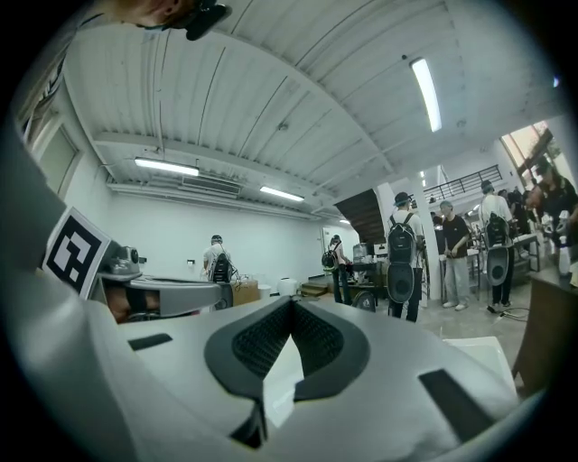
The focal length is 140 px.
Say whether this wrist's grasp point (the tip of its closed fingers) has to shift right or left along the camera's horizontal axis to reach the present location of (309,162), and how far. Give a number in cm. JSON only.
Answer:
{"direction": "right", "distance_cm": 38.8}

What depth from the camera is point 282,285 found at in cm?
363.9

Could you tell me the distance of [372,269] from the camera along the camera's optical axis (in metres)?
2.387

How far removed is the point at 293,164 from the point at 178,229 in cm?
304.4

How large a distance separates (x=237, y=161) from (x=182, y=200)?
1891 millimetres

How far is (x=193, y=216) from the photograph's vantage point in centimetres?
298.9

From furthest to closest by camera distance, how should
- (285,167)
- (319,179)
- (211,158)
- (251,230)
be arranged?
1. (251,230)
2. (319,179)
3. (285,167)
4. (211,158)

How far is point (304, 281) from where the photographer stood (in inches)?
177.61

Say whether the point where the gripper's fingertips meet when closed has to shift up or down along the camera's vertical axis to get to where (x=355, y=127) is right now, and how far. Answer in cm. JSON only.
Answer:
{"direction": "up", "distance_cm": 144.2}

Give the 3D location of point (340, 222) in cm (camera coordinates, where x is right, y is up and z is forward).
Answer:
(240.3, 29.8, 634.6)

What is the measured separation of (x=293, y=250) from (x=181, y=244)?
3.217m

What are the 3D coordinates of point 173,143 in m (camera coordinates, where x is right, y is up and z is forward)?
(-1.838, 1.356, 1.545)

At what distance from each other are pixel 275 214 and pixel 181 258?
9.615ft

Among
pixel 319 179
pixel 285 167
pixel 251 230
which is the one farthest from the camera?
pixel 251 230

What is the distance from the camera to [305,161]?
99.42 inches

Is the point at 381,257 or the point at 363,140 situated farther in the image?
the point at 381,257

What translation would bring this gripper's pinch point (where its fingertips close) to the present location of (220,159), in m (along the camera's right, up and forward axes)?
(-1.164, 1.226, 1.906)

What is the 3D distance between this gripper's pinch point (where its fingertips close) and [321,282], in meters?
4.563

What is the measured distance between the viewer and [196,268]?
279.0cm

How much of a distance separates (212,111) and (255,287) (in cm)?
312.1

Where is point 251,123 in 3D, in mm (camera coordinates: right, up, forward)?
(-544, 1487, 1600)

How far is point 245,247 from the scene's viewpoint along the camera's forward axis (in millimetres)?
3595

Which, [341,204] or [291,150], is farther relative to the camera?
[341,204]

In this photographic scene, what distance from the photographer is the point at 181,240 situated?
106.84 inches

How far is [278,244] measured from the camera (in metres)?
4.220

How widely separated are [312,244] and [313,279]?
1.273 metres

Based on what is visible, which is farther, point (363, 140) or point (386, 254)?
point (386, 254)
